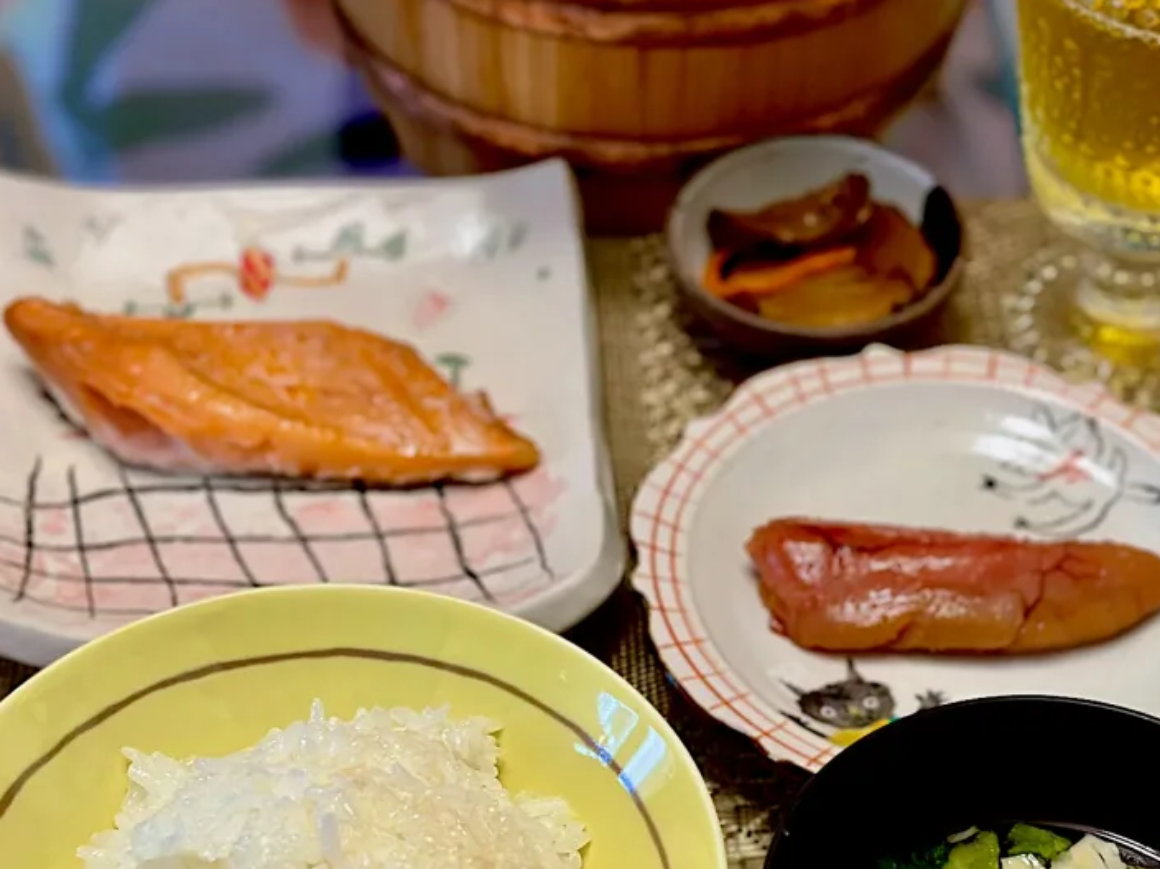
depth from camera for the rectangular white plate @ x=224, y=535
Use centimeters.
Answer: 59.5 centimeters.
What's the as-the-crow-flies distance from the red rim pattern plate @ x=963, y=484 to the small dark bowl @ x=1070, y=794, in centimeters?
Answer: 12.7 centimeters.
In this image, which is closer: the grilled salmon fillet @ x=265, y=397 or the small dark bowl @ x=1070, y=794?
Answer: The small dark bowl.
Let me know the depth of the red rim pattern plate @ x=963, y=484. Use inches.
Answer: 23.9 inches.
